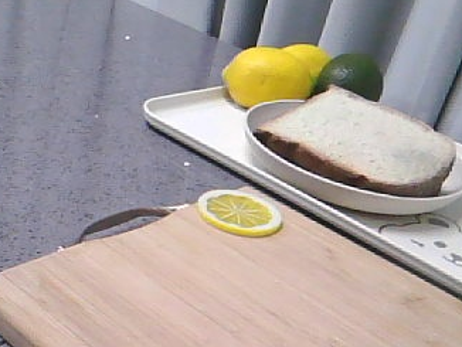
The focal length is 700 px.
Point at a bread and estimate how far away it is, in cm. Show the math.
Position in the image: (346, 138)
Edges: (284, 114), (445, 177)
Span in pixels = sqrt((445 - 284)**2 + (177 - 114)**2) = 173 px
Physical span ~ 13.9 cm
Distance = focal length * physical span / span in pixels = 700 * 13.9 / 173 = 56.2 cm
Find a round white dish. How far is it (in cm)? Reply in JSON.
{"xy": [333, 193], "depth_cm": 52.7}
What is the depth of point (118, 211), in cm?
48.8
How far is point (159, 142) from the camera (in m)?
0.608
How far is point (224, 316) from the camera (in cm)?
37.3
